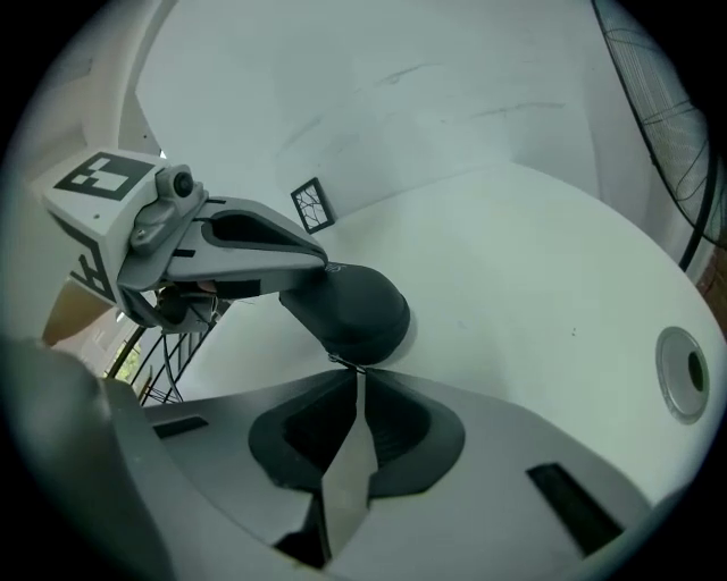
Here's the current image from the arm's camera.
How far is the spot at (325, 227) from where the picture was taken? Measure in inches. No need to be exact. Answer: 20 inches
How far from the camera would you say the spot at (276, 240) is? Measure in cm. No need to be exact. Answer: 12 centimetres
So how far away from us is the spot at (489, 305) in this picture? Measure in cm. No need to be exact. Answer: 11 centimetres
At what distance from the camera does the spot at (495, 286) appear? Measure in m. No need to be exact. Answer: 0.12 metres
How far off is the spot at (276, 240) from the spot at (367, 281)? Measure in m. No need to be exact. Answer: 0.08 metres
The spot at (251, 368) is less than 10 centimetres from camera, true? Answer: no
